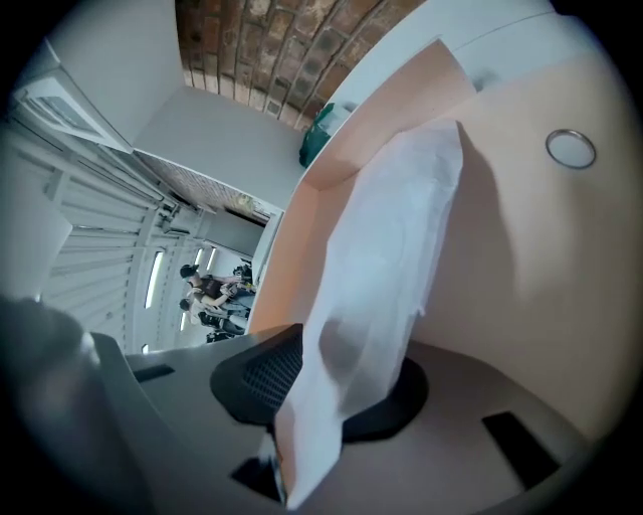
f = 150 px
What distance separates the spot at pixel 281,358 from the camera, in millimetres? Leave out the unit.

77

distance the spot at pixel 188,255 and the spot at pixel 226,225
Use millimetres. Leave out the unit.

2349

Let me check the distance from the spot at pixel 331,167 to the spot at pixel 281,358. Use millimetres. Leave out the unit.

181

